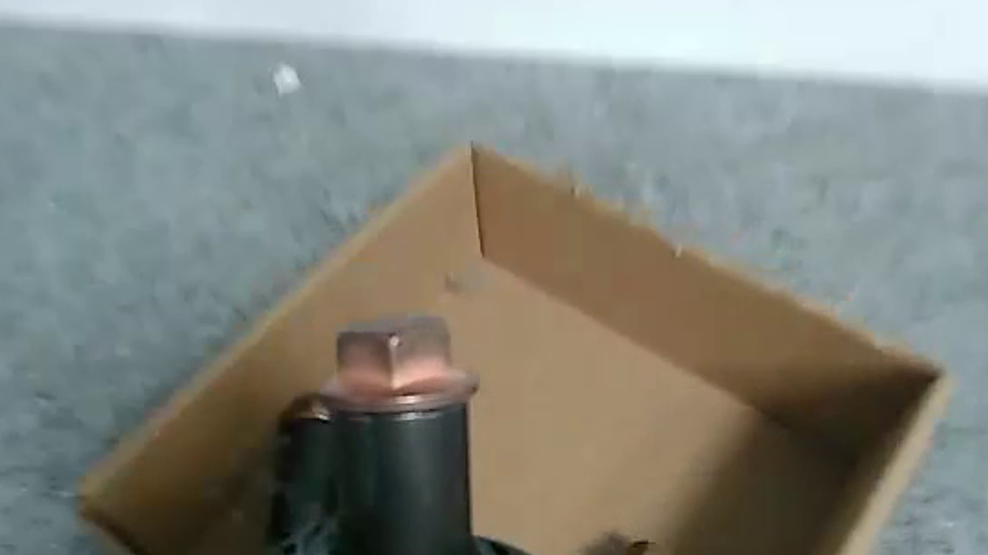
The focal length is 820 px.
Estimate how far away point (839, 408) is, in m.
0.228
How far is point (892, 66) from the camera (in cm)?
33.3
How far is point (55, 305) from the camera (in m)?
0.290
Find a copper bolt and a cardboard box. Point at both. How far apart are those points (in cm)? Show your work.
Copper bolt: at (393, 362), depth ≈ 10.2 cm
Cardboard box: at (665, 398), depth ≈ 25.2 cm
Offset across the image ≈ 7.2 cm
Depth offset = 25.2 - 10.2 = 15.0 cm
Straight-line distance = √(offset across the image² + depth offset²) = √(7.2² + 15.0²) = 16.6 cm
